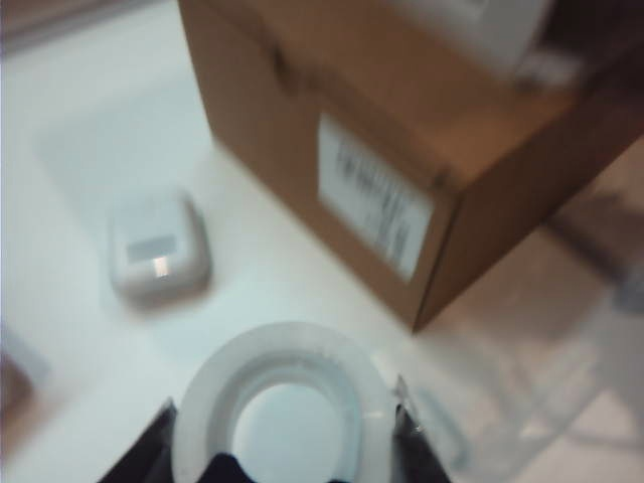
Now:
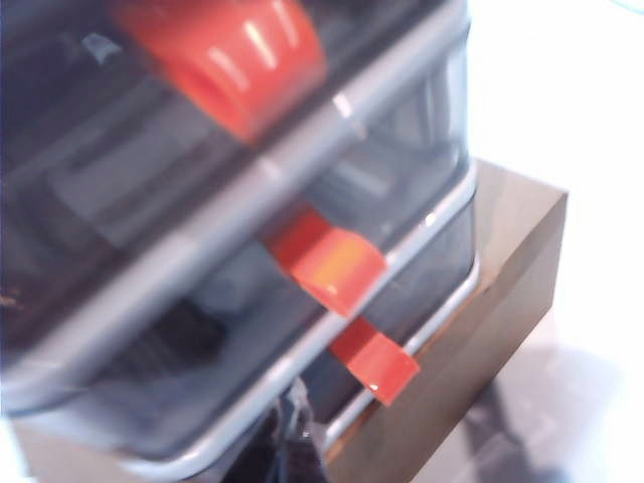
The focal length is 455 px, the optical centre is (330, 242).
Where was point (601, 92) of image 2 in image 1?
out of view
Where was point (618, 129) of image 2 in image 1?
out of view
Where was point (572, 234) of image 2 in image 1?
out of view
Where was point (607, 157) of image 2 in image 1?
out of view
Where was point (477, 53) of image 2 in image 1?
out of view
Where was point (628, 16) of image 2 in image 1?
out of view
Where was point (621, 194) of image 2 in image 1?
out of view
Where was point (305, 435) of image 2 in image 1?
on the gripper
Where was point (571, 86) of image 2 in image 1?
out of view
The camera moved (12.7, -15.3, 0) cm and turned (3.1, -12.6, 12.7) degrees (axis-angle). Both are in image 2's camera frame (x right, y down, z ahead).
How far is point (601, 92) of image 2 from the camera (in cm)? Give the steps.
Match in image 1: out of view, so can't triangulate
Depth by eye ≈ 34.4 cm
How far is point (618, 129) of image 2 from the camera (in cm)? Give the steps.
Match in image 1: out of view, so can't triangulate
Depth by eye ≈ 31.9 cm
